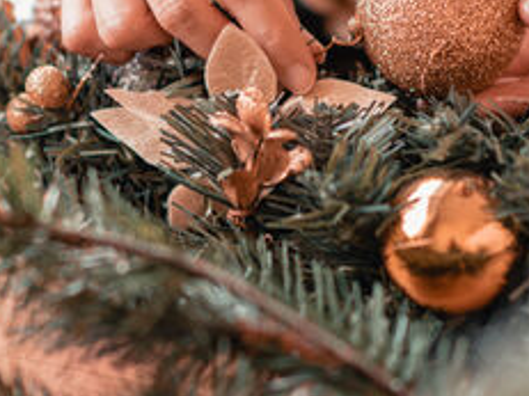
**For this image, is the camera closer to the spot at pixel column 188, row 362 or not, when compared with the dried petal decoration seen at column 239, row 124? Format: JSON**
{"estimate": true}

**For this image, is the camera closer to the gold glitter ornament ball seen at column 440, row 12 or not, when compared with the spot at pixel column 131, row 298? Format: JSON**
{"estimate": false}

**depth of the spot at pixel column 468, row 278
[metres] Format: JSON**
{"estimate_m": 0.526}

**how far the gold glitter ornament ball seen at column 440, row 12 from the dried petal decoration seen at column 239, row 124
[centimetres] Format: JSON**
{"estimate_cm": 12.1}

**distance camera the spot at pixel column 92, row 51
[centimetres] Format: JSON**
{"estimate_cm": 64.5}

